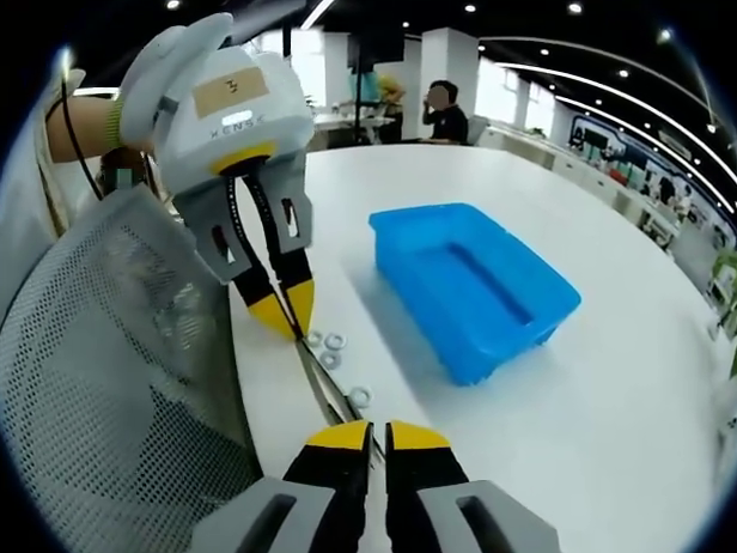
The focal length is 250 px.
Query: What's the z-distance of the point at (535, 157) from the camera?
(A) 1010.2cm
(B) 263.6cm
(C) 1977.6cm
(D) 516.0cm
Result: B
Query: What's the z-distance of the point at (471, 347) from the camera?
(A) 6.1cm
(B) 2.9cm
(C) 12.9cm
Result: C
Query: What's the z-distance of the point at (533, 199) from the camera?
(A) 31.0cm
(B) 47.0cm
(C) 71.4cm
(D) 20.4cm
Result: B
